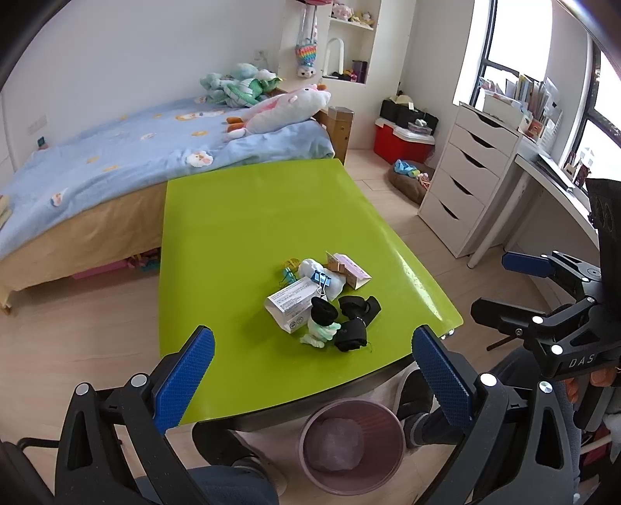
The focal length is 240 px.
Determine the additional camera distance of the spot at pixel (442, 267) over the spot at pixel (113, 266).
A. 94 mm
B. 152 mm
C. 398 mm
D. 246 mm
D.
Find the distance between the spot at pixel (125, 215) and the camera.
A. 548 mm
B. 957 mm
A.
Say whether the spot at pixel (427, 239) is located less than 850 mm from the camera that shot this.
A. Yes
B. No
B.
